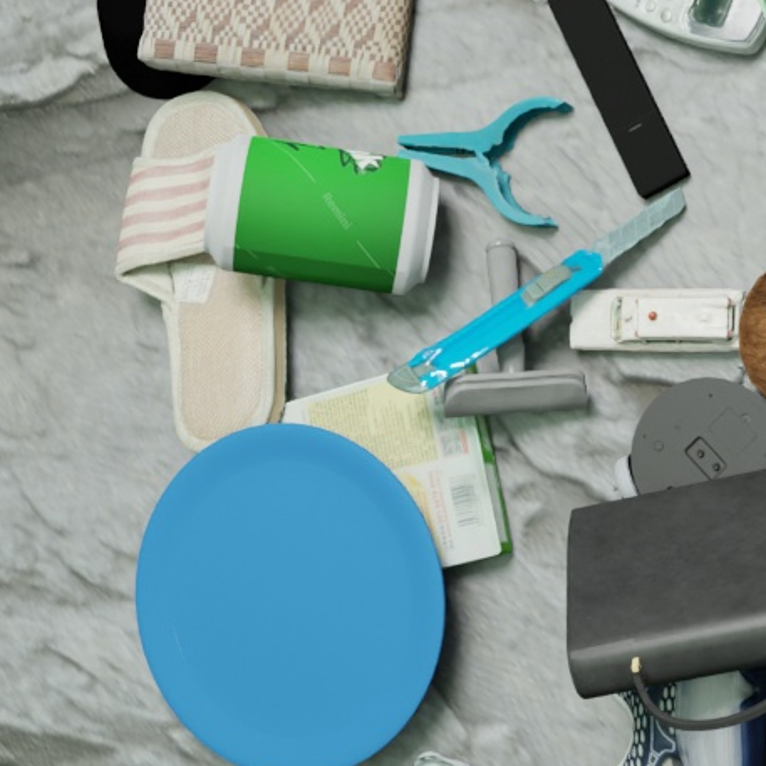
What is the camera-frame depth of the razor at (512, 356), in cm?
97.4
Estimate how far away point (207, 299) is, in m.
1.021
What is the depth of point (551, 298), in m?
0.939
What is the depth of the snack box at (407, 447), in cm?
100.7
